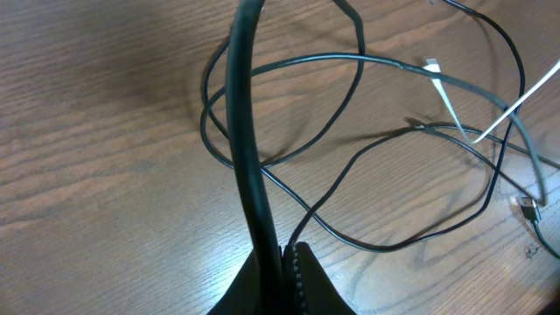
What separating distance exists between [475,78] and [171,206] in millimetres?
394

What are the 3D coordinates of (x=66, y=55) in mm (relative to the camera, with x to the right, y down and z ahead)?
(-193, -92, 252)

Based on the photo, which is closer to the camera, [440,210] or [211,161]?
[211,161]

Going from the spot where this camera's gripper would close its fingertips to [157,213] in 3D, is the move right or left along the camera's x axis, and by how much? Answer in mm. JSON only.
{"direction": "left", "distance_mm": 114}

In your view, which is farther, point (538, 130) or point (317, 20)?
point (538, 130)

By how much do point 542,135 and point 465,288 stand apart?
23.4cm

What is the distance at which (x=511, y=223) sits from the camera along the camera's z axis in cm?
35.9

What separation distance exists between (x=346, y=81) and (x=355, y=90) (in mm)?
14

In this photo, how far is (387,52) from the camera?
1.090 ft

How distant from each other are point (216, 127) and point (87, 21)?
150 millimetres

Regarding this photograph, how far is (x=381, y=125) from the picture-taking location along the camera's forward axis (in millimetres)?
324

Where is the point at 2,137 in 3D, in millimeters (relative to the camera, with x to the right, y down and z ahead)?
(-235, -17, 236)

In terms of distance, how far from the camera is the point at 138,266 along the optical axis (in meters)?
0.254

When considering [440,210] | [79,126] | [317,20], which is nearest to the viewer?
[79,126]

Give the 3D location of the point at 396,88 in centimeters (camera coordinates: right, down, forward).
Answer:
(13.4, -8.1, 33.2)

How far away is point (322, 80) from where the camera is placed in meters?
0.310

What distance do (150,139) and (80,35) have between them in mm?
113

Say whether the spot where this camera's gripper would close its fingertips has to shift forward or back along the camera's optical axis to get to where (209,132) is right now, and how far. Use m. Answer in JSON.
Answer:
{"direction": "forward", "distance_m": 0.182}

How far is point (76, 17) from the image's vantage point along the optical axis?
0.256 meters

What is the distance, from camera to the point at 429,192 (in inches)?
13.10

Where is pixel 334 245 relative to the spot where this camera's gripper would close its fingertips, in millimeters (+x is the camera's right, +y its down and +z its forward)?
(57, 59, 205)

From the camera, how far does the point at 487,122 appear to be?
361mm

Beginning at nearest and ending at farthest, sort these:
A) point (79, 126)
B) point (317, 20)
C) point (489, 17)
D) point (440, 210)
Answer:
1. point (79, 126)
2. point (317, 20)
3. point (440, 210)
4. point (489, 17)

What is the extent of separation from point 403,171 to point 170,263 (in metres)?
0.265

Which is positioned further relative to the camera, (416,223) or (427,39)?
(427,39)

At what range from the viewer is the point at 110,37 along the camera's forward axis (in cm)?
26.2

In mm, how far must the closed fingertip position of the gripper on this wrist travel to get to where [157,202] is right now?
202
